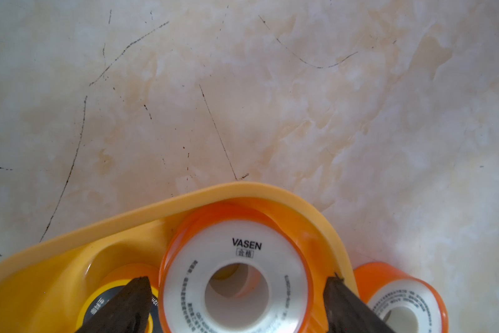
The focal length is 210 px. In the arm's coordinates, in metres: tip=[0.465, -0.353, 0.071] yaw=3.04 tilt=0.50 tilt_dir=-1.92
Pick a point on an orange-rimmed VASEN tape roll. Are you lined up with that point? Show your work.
Orange-rimmed VASEN tape roll: pixel (403, 300)
Going straight down, the gripper lands at: (222, 253)
Offset right in the picture: about 0.119 m
Offset up in the picture: about -0.029 m
Picture right, in the arm's axes = (cos(yaw), sin(yaw)) = (cos(3.04), sin(3.04)) = (-0.995, 0.101)
Picture up, in the arm's axes = (-sin(yaw), cos(yaw)) = (-0.101, -0.995)
Move = offset right * picture right + offset up * picture up = 0.119 * (-0.995, 0.101) + (-0.029) * (-0.101, -0.995) = (-0.115, 0.041) m
Target = tip + move = (0.465, -0.353) + (-0.115, 0.041) = (0.350, -0.312) m
Distance to move = sqrt((-0.115)^2 + 0.041^2) = 0.122 m
Lined up (within 0.02 m)? 0.122 >= 0.02, so no
